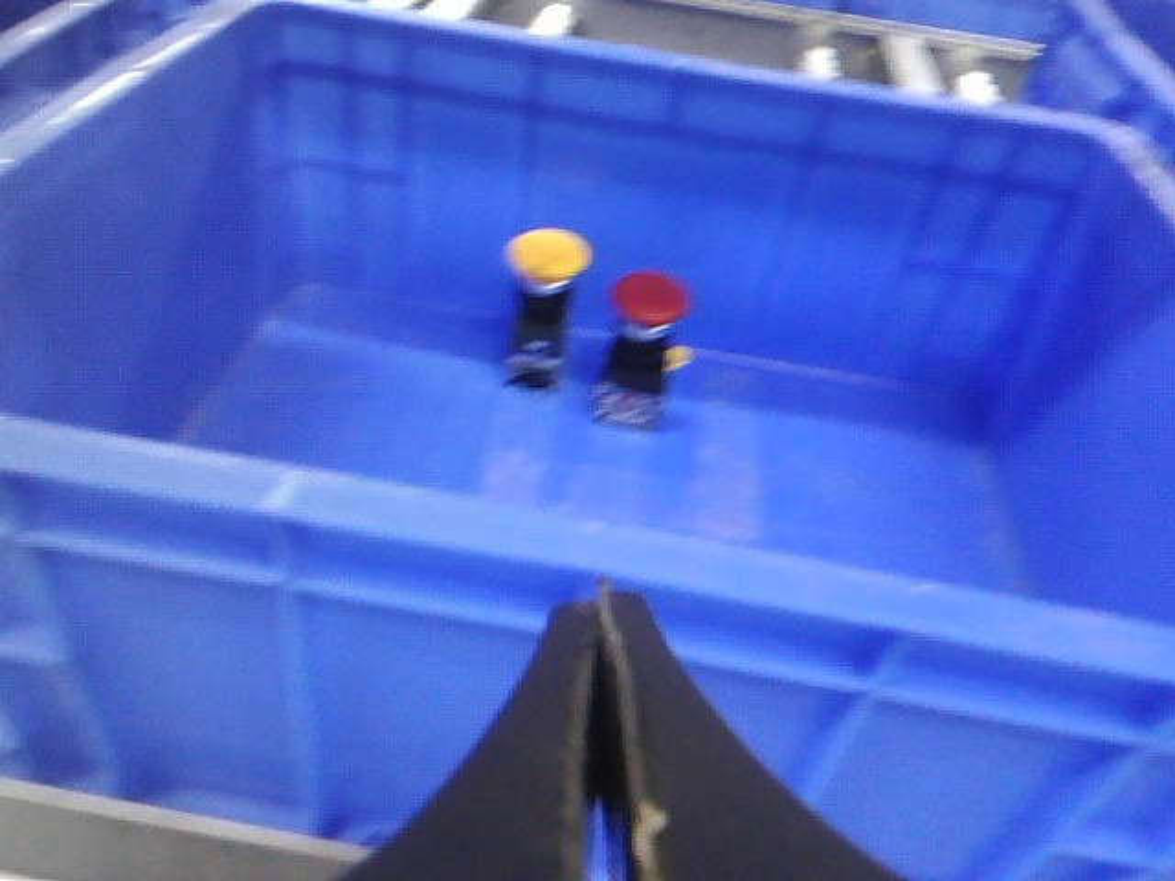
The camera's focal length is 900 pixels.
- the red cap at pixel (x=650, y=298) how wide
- 0.036 m.
